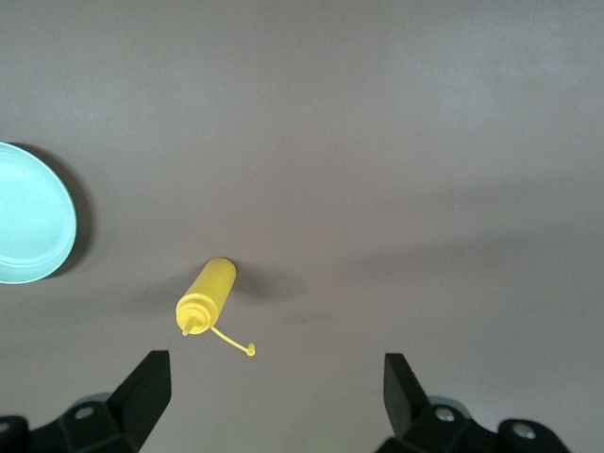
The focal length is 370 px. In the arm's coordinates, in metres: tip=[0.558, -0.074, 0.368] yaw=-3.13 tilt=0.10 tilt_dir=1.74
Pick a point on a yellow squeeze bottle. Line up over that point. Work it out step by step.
Yellow squeeze bottle: pixel (200, 306)
Going straight down, the gripper lands at: (289, 214)
Offset right in the image ≈ -0.098 m
Offset up in the image ≈ -0.077 m
Image right, in the arm's axes = (cos(yaw), sin(yaw)) = (cos(-3.13), sin(-3.13)) = (-1.000, -0.012)
Image up, in the arm's axes = (-sin(yaw), cos(yaw)) = (0.012, -1.000)
Move = offset right × image right + offset up × image up = -0.098 × (-1.000, -0.012) + (-0.077) × (0.012, -1.000) = (0.097, 0.078) m
Target = tip + move = (0.558, -0.074) + (0.097, 0.078) = (0.655, 0.004) m
Distance to move = √(0.097² + 0.078²) = 0.124 m
Lined up to begin with (within 0.02 m)? 0.124 ≥ 0.02, so no
